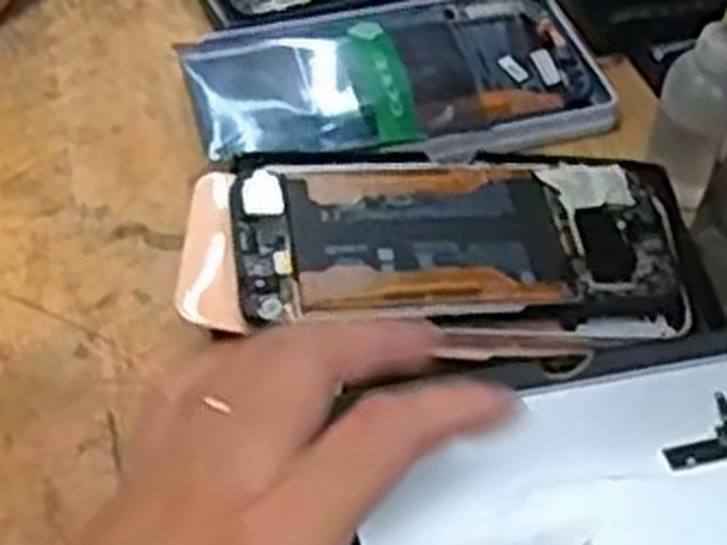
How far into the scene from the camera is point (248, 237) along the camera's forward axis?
0.465 meters

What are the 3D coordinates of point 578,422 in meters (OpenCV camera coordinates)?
(0.074, 0.051, 0.424)

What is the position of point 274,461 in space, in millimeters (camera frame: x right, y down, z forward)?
(-22, 48, 316)

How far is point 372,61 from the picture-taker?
570 millimetres

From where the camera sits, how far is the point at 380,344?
355 mm

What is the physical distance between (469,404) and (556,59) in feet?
0.982

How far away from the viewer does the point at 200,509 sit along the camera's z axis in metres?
0.311

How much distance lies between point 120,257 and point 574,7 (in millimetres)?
260

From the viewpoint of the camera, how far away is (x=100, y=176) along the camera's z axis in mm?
547

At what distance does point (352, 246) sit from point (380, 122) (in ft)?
0.352

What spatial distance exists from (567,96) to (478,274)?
148 mm

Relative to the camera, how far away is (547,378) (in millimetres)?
434

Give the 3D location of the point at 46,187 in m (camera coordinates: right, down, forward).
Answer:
(-0.134, -0.036, 0.540)

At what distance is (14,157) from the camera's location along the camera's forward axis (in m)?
0.550

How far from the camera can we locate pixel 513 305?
0.459 meters

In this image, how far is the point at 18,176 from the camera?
0.544 m
